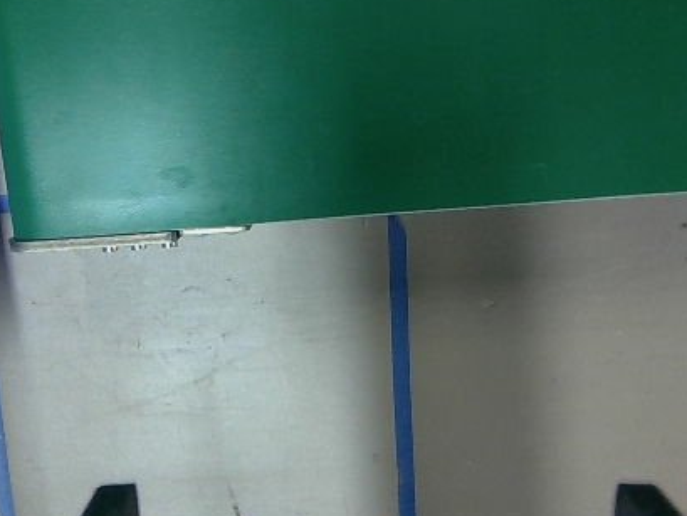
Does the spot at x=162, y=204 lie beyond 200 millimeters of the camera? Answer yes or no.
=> Yes
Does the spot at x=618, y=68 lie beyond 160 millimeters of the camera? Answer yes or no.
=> Yes
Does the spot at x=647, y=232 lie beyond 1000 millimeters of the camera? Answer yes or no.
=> No
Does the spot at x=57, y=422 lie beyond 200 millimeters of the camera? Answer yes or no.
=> Yes
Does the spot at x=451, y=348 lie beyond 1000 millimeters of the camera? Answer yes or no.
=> No
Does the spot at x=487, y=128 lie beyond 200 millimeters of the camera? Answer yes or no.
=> Yes
